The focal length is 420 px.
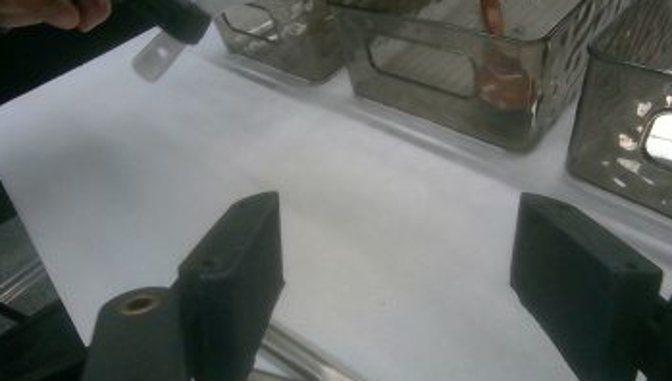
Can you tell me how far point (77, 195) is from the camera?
33.4cm

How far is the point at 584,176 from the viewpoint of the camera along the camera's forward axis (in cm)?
21.9

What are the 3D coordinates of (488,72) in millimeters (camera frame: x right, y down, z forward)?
(83, -64, 222)

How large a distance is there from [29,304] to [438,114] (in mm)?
1273

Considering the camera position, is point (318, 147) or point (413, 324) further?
point (318, 147)

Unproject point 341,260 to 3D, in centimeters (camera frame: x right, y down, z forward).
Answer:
(0.4, 3.9, 23.2)

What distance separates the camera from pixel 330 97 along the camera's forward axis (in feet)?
1.126

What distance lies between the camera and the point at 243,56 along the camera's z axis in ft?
1.396

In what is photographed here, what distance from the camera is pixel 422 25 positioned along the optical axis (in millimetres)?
234

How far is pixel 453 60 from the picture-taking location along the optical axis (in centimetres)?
32.9

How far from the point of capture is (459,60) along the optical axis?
1.074ft

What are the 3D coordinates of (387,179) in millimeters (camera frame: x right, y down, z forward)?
(33, -7, 265)

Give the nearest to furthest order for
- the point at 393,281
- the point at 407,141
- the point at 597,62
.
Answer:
1. the point at 597,62
2. the point at 393,281
3. the point at 407,141

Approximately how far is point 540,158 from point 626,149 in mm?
58

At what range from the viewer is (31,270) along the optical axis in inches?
47.96

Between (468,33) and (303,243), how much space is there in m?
0.147

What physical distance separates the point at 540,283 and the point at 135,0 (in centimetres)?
24.6

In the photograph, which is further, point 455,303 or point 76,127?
point 76,127

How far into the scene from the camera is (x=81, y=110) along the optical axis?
0.428 m

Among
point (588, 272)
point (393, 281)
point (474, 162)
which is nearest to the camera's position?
point (588, 272)

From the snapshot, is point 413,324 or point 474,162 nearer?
point 413,324

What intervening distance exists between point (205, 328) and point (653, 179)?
21.1 centimetres

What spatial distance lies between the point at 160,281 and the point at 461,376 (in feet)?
0.583
